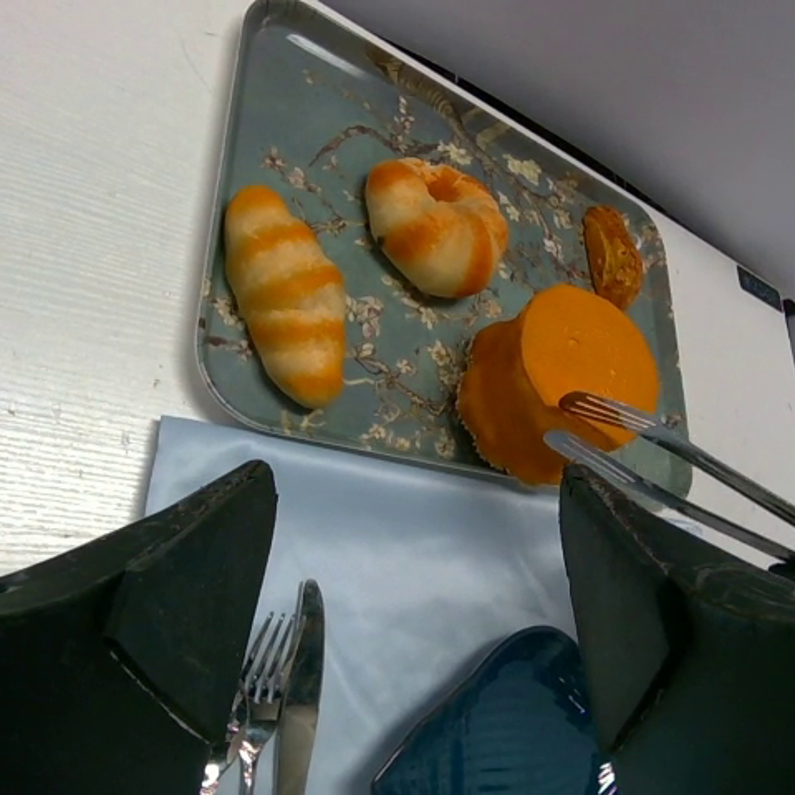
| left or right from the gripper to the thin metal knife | Left |
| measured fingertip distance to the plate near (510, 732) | 0.31 m |
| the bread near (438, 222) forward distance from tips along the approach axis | 0.27 m |
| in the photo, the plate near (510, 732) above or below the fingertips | Below |
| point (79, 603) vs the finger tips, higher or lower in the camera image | Lower |
